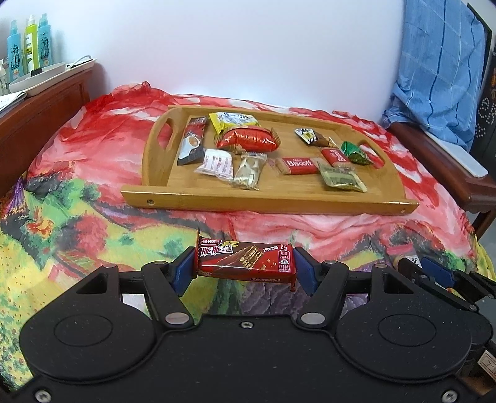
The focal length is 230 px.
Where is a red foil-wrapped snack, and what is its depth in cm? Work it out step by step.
Pixel: (221, 259)
Opposite edges: (197, 260), (295, 268)
Size in pixels = √((295 − 197)² + (268 − 260)²) = 98 px
Real size ≈ 5.8 cm
Distance from the camera = focal length × real size / size in pixels = 230 × 5.8 / 98 = 13.6 cm
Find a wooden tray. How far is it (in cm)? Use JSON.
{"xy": [310, 200], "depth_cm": 24.0}
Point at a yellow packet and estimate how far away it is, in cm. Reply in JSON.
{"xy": [223, 121], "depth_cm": 35.3}
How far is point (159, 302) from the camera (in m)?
0.066
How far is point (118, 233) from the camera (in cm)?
20.7
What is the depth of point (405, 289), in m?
0.070
